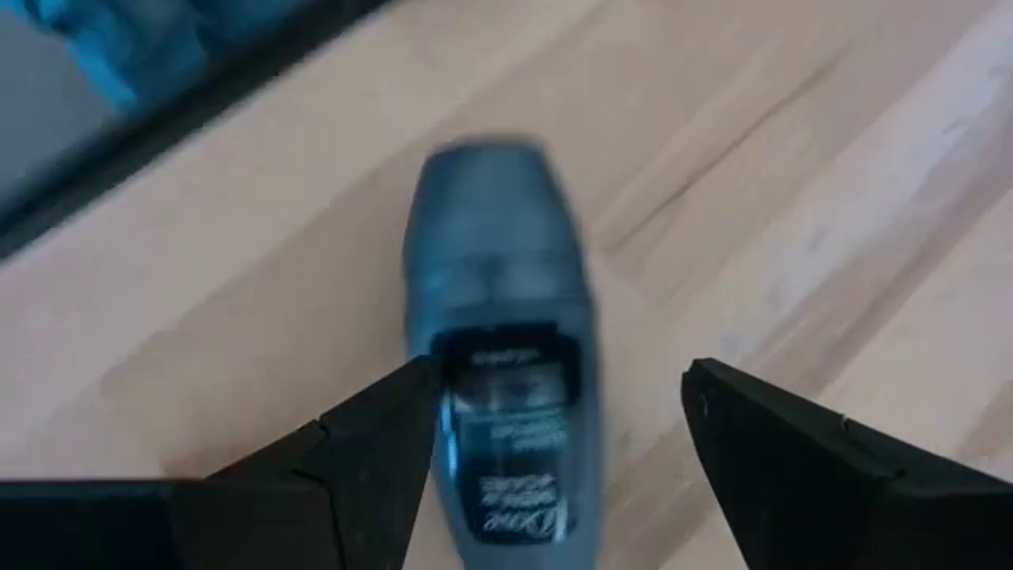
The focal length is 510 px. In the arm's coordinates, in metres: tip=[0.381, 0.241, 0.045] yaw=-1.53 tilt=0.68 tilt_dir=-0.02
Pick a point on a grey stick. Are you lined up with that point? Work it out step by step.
Grey stick: at (504, 317)
Going straight down, the gripper lands at: (558, 379)
Offset right in the picture ≈ -0.012 m
Offset up in the picture ≈ 0.013 m
Picture right, in the arm's axes = (cos(yaw), sin(yaw)) = (cos(-1.53), sin(-1.53)) = (0.041, -0.999)
Picture up, in the arm's axes = (-sin(yaw), cos(yaw)) = (0.999, 0.041)
Move = offset right × picture right + offset up × picture up = -0.012 × (0.041, -0.999) + 0.013 × (0.999, 0.041) = (0.012, 0.013) m
New position = tip + move = (0.381, 0.241) + (0.012, 0.013) = (0.393, 0.254) m
Length of the move = √(0.012² + 0.013²) = 0.018 m
Lined up (within 0.02 m)? 0.018 < 0.02, so yes
